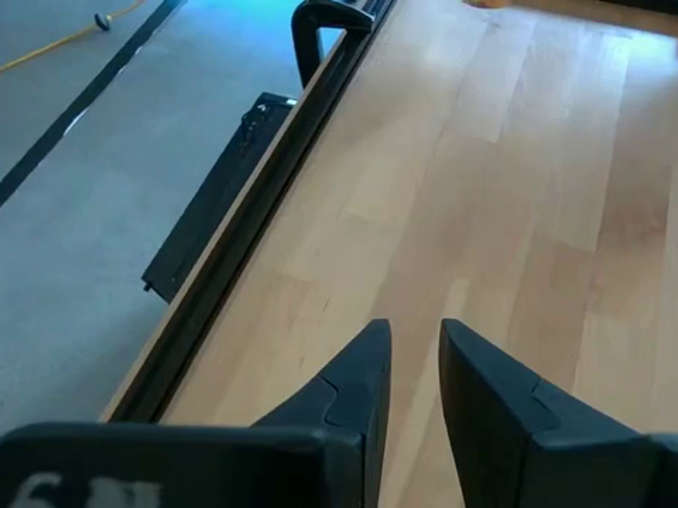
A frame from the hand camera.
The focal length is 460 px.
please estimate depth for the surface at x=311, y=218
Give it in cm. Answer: 36.4
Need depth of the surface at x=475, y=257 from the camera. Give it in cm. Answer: 33.5
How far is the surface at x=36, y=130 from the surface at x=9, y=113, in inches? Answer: 6.1
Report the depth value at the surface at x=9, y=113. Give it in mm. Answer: 1726
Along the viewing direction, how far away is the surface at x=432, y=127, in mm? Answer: 400
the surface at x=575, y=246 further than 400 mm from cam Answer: No
